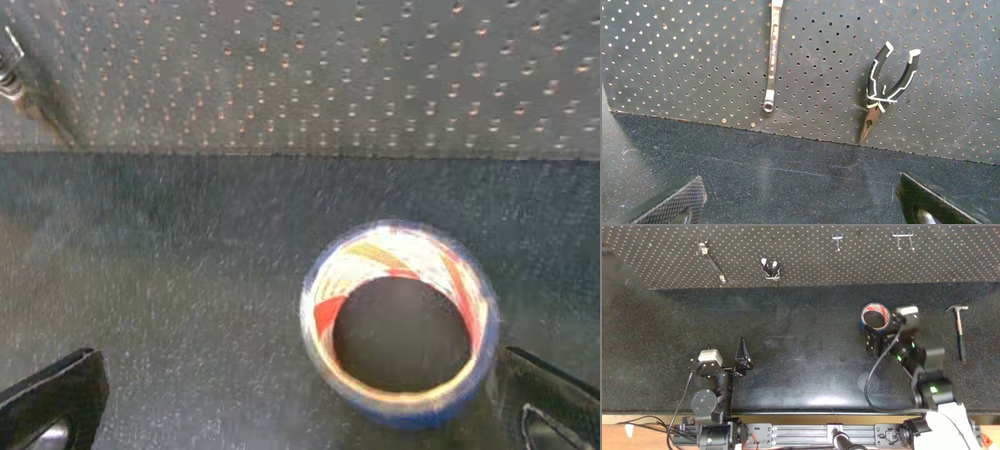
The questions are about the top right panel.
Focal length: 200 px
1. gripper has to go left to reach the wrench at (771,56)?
yes
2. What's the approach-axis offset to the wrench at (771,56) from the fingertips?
Close to 24.0 cm.
